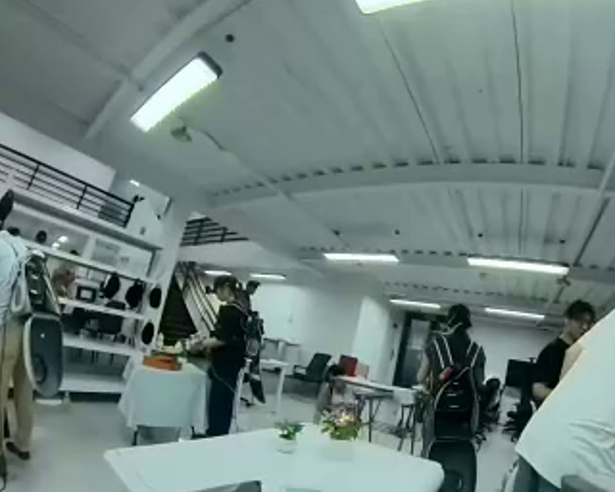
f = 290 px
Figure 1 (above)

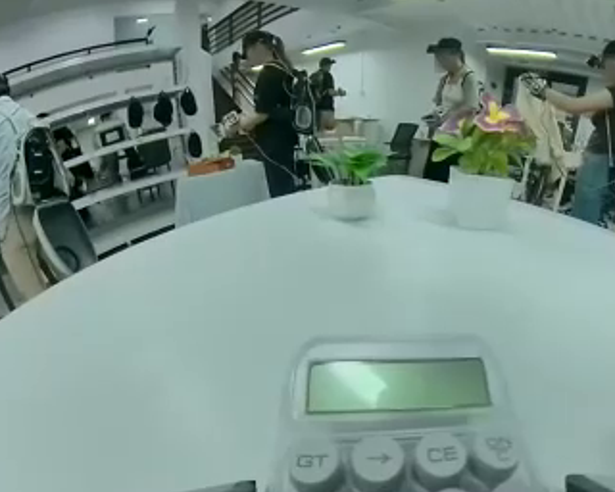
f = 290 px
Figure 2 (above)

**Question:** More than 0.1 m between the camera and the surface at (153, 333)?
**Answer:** yes

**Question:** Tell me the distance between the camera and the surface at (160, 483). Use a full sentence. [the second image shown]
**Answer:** The photo places the surface at (160, 483) at a depth of 0.10 m.

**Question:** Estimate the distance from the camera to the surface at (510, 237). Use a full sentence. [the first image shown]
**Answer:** The camera sees the surface at (510, 237) at a depth of 3.06 m.

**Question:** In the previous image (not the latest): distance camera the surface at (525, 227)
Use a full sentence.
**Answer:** The surface at (525, 227) has a depth from the camera of 2.74 m.

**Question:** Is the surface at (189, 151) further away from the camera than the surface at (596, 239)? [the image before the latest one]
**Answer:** yes

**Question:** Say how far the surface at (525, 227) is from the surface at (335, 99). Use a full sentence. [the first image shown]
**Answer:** The segment joining the surface at (525, 227) and the surface at (335, 99) has a length of 2.40 m.

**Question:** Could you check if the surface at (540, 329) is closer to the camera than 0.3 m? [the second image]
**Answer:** yes

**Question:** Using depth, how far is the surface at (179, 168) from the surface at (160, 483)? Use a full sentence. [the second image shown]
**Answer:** The distance from the surface at (179, 168) to the surface at (160, 483) is 3.93 m.

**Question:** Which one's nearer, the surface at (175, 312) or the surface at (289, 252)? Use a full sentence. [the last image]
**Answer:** Of the two, the surface at (175, 312) and the surface at (289, 252), the one nearest the camera is the surface at (175, 312).

